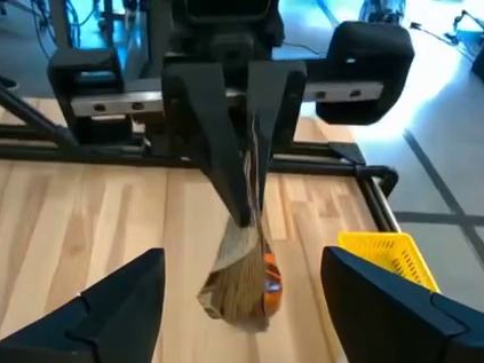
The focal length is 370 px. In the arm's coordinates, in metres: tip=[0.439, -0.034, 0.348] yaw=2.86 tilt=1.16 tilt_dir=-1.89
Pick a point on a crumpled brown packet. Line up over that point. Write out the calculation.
Crumpled brown packet: at (242, 285)
Going straight down, the gripper lands: below the image
Error right in the image ~ 0.002 m
Error up in the image ~ 0.020 m
Image right, in the arm's axes = (cos(yaw), sin(yaw)) = (cos(2.86), sin(2.86)) = (-0.961, 0.278)
Image up, in the arm's axes = (-sin(yaw), cos(yaw)) = (-0.278, -0.961)
Move = error right * image right + error up * image up = 0.002 * (-0.961, 0.278) + 0.020 * (-0.278, -0.961) = (-0.007, -0.019) m
New position = tip + move = (0.439, -0.034) + (-0.007, -0.019) = (0.432, -0.053) m
Length of the move = sqrt((-0.007)**2 + (-0.019)**2) = 0.02025 m
Lined up before the move (within 0.02 m)? 0.02025 >= 0.02, so no
